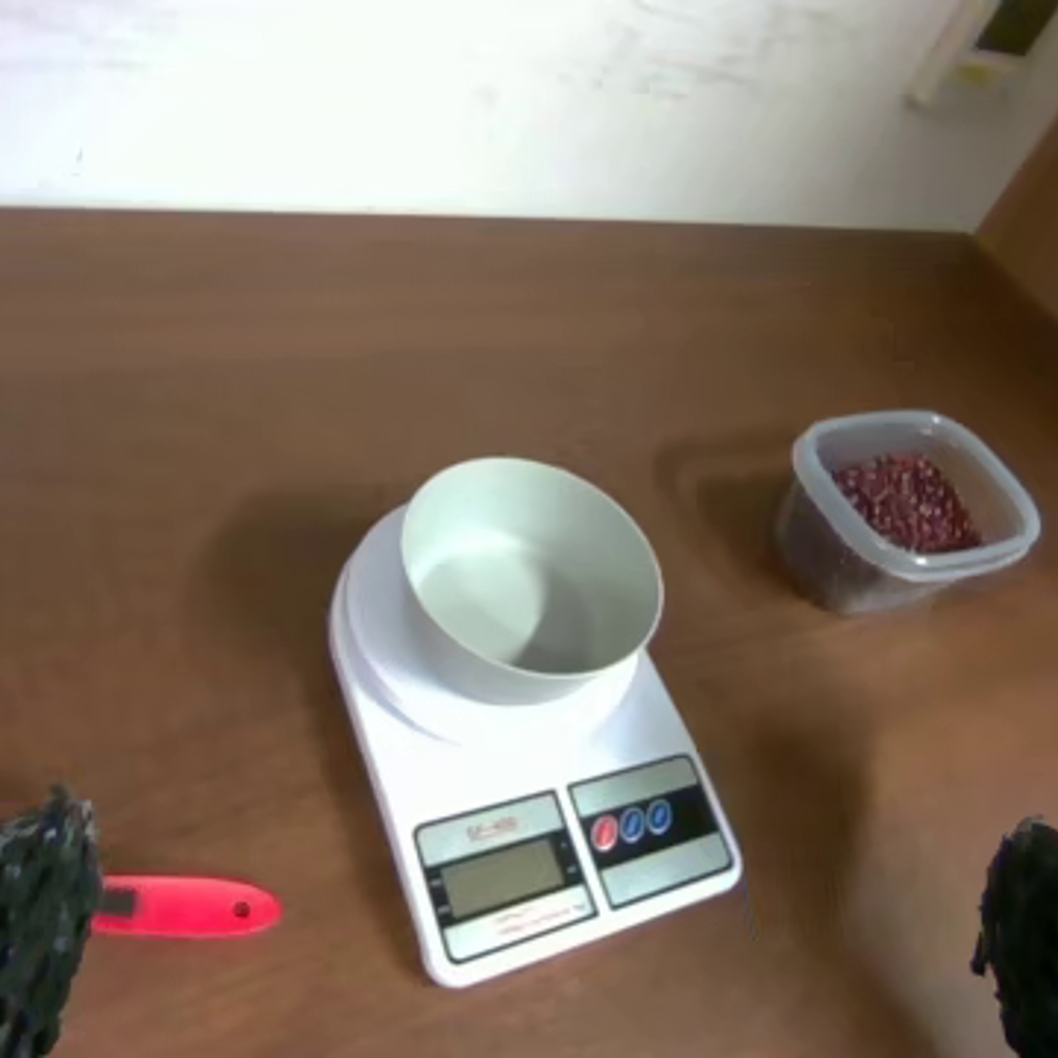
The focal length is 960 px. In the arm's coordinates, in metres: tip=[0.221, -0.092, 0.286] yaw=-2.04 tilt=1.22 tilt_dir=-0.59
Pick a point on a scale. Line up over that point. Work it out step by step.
Scale: at (559, 833)
Going straight down, the gripper lands: below the picture
Gap right in the picture ≈ 0.094 m
Gap up in the picture ≈ 0.143 m
Picture right, in the arm's axes = (cos(yaw), sin(yaw)) = (cos(-2.04), sin(-2.04)) = (-0.452, -0.892)
Picture up, in the arm's axes = (-sin(yaw), cos(yaw)) = (0.892, -0.452)
Move = gap right * picture right + gap up * picture up = 0.094 * (-0.452, -0.892) + 0.143 * (0.892, -0.452) = (0.085, -0.148) m
Target = tip + move = (0.221, -0.092) + (0.085, -0.148) = (0.306, -0.240) m
Distance to move = sqrt(0.085^2 + (-0.148)^2) = 0.171 m
Lined up before the move (within 0.02 m)? 0.171 >= 0.02, so no
